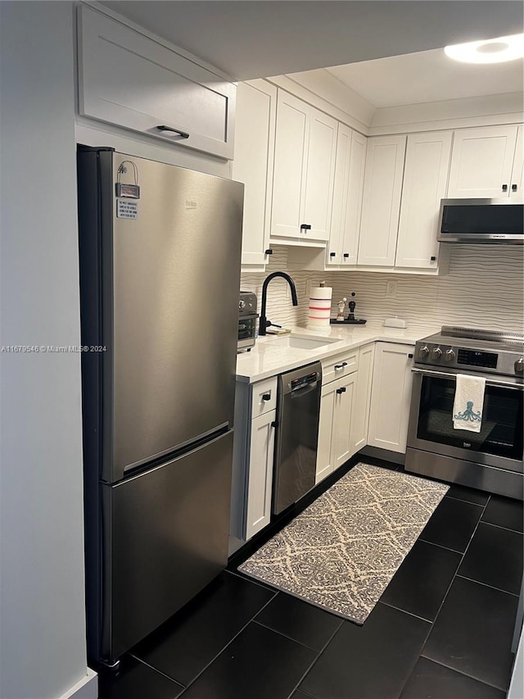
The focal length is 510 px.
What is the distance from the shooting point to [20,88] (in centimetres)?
125

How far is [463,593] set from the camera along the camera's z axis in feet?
7.59

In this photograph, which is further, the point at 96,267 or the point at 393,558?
the point at 393,558

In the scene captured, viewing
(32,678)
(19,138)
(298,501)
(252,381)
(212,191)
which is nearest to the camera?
(19,138)

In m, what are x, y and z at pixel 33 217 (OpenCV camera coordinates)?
(-0.59, -0.34, 1.32)

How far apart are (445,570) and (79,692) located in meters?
1.69

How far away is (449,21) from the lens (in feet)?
4.67

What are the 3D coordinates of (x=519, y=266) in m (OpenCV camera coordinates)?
(1.81, -0.58, 3.61)

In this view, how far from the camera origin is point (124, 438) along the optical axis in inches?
64.9

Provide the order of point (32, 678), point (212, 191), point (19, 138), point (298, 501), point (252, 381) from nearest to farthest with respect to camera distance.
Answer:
point (19, 138)
point (32, 678)
point (212, 191)
point (252, 381)
point (298, 501)

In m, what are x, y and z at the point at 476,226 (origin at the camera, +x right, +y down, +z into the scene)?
(1.39, -0.80, 3.34)

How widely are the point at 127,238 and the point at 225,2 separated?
69 centimetres

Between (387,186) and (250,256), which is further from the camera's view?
(387,186)

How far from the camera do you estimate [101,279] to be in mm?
1527

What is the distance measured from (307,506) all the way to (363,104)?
2.62 m

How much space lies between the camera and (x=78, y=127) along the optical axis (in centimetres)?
146

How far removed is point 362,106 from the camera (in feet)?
11.3

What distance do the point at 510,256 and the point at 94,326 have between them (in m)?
3.12

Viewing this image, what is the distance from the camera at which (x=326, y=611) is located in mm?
2143

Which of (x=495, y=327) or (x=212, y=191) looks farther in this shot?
(x=495, y=327)

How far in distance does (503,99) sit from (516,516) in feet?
8.46

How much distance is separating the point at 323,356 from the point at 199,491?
1138mm

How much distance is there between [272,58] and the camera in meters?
1.78
